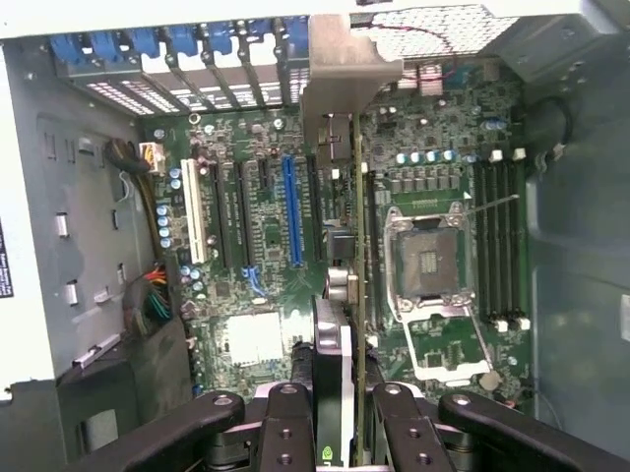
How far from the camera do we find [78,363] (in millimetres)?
210

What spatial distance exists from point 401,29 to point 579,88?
138mm

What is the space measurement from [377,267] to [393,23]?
19.2 centimetres

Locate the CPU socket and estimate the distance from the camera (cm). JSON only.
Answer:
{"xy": [428, 261], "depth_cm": 34.1}

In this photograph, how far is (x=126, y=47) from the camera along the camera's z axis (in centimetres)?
21.1

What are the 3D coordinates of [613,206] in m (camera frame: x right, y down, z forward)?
(0.190, -0.021, 0.243)

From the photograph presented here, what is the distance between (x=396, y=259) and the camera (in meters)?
0.340

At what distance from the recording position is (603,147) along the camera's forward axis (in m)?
0.247

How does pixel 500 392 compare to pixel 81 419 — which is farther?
pixel 500 392

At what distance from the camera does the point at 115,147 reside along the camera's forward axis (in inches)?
10.38

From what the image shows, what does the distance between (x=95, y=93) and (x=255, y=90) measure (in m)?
0.104

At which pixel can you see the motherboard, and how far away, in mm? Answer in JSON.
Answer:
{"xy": [257, 225], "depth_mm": 334}

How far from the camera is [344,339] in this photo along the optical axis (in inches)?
4.74

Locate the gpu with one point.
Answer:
(358, 246)

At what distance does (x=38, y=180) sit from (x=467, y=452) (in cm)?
22.1

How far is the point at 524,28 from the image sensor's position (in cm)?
24.1

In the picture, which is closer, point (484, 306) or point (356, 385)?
point (356, 385)

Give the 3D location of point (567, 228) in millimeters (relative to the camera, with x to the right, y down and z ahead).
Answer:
(193, -9, 292)

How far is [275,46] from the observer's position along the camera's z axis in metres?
0.218

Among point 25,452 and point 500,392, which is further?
point 500,392
